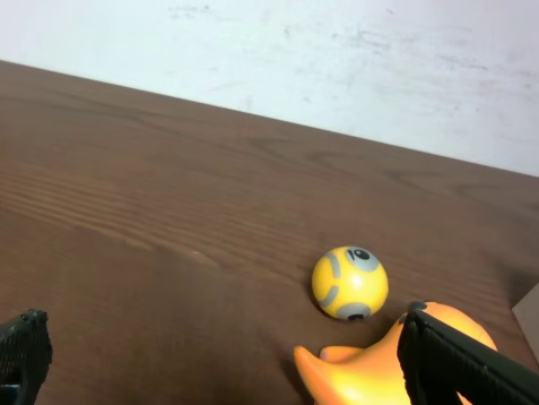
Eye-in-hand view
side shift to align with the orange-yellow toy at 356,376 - 8 cm to the right
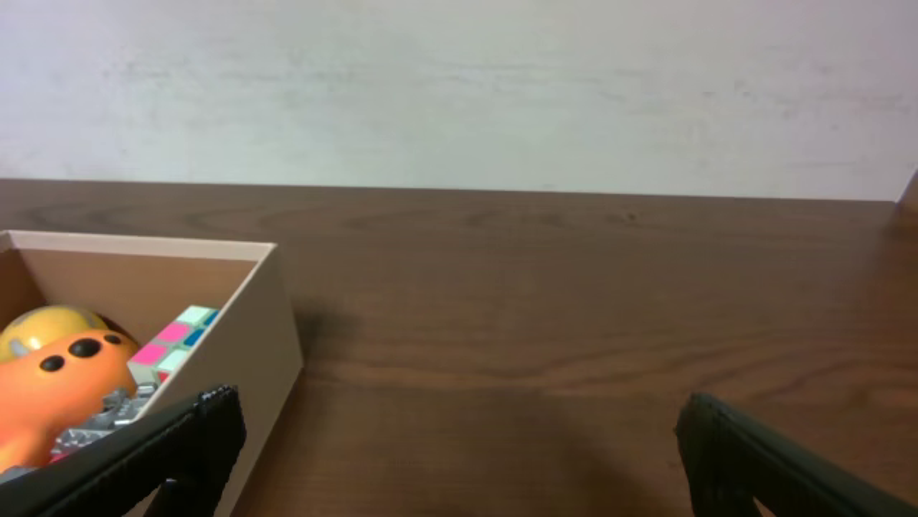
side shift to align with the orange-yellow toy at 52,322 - 26 cm to the left
